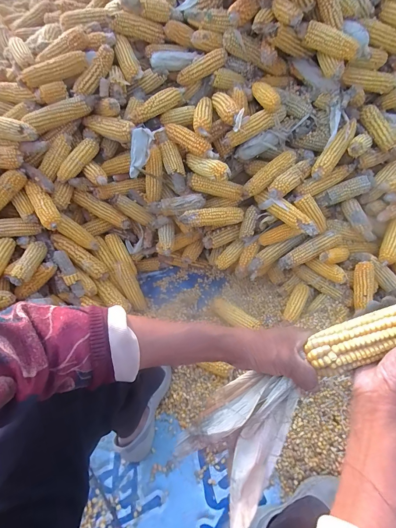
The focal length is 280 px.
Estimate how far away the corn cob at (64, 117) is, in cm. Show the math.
Opposite edges: (29, 125), (96, 97)
Real size ≈ 18.6 cm
Size in pixels = √((96 − 29)² + (125 − 97)²) = 73 px
Depth = focal length × real size / size in pixels = 280 × 18.6 / 73 = 71.3 cm
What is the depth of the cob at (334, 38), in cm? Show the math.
Opposite edges: (306, 31), (357, 52)
Real size ≈ 12.2 cm
Size in pixels = √((357 − 306)² + (52 − 31)²) = 55 px
Depth = focal length × real size / size in pixels = 280 × 12.2 / 55 = 62.1 cm
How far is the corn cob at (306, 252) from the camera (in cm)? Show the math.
Opposite edges: (279, 266), (340, 234)
Real size ≈ 18.7 cm
Size in pixels = √((340 − 279)² + (266 − 234)²) = 69 px
Depth = focal length × real size / size in pixels = 280 × 18.7 / 69 = 75.9 cm
